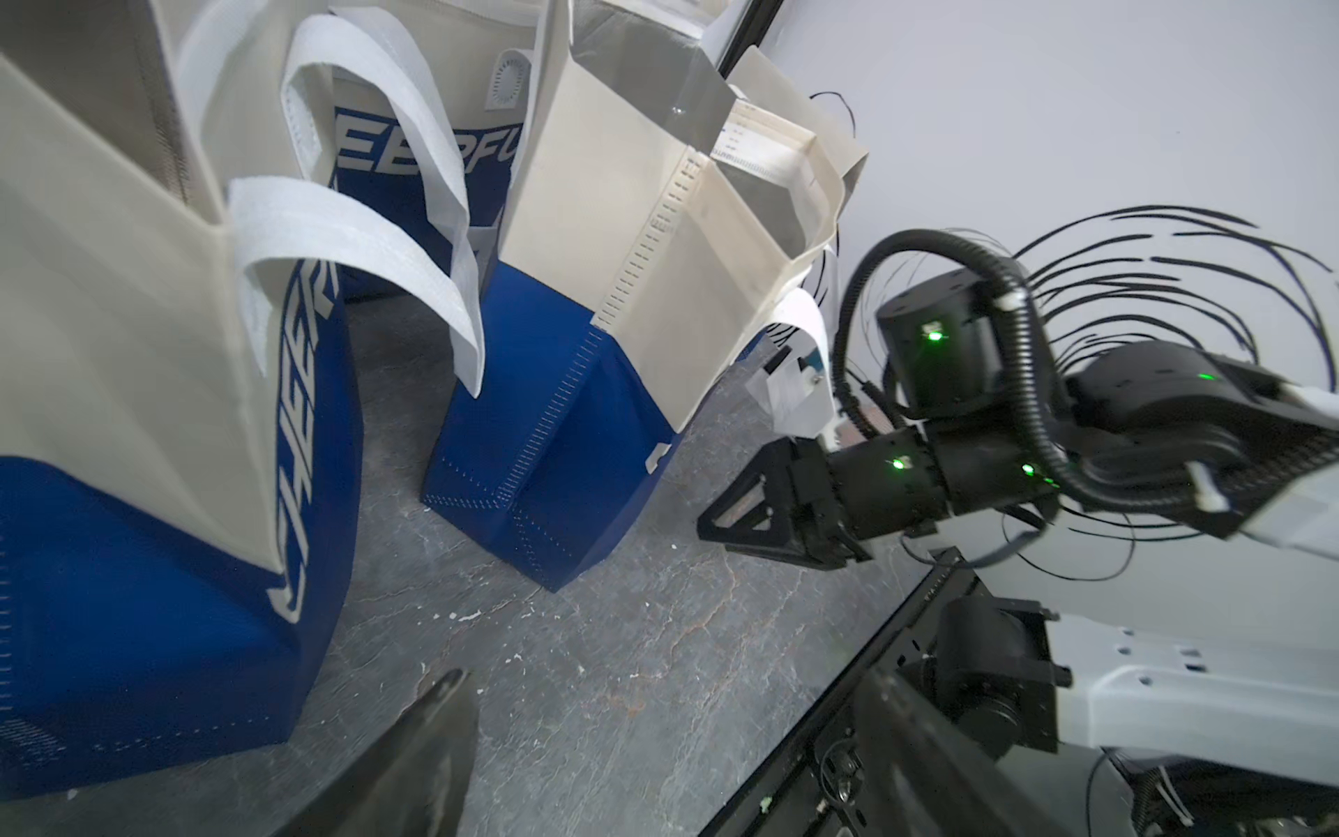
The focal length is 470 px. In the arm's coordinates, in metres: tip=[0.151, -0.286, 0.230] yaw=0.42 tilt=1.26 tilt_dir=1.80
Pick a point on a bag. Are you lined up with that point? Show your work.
Bag: pixel (183, 420)
Where the gripper would land, going straight down: (435, 802)
Gap right in the image ≈ -0.097 m
Gap up in the image ≈ 0.031 m
Image right, in the arm's axes = (cos(yaw), sin(yaw)) = (cos(0.42), sin(0.42)) = (0.913, 0.408)
Image up, in the arm's axes = (-sin(yaw), cos(yaw)) = (-0.408, 0.913)
Move = gap right × image right + gap up × image up = -0.097 × (0.913, 0.408) + 0.031 × (-0.408, 0.913) = (-0.101, -0.011) m
Target = tip + move = (0.151, -0.286) + (-0.101, -0.011) = (0.050, -0.297) m
Distance to move = √((-0.101)² + (-0.011)²) = 0.102 m
Lined up (within 0.02 m)? 0.102 ≥ 0.02, so no
